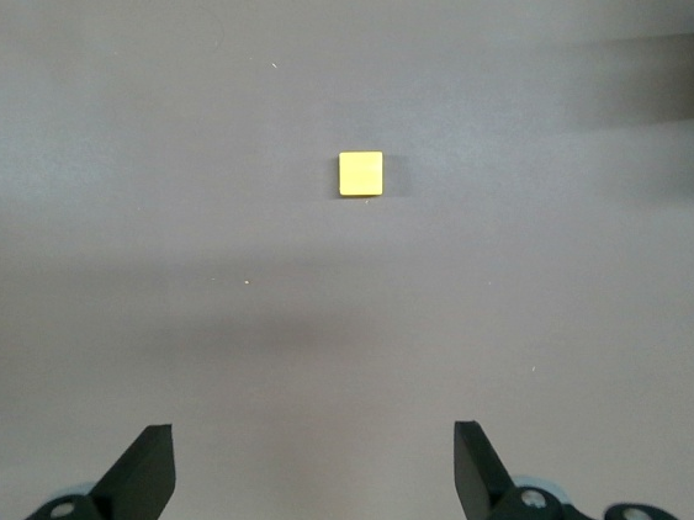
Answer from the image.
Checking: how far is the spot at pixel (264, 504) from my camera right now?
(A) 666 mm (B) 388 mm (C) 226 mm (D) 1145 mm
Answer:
(A)
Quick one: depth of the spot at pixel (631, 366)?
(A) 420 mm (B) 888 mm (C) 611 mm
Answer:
(C)
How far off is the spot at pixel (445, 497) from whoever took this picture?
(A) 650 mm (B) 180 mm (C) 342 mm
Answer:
(A)
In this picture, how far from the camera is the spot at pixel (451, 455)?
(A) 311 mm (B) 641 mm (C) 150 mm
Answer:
(B)
